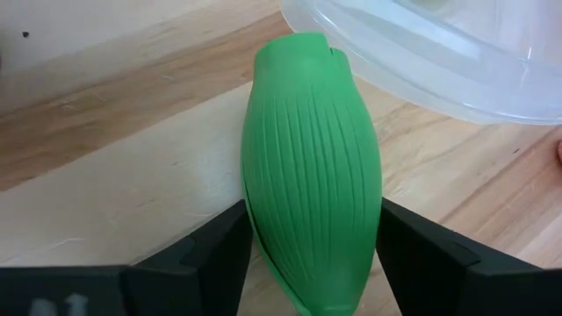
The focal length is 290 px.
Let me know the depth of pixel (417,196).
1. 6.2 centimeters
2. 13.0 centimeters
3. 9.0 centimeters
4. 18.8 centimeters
2
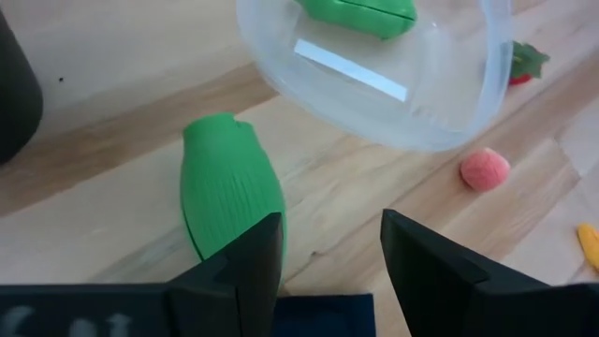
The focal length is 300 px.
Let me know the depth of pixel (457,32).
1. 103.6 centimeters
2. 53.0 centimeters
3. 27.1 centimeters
3
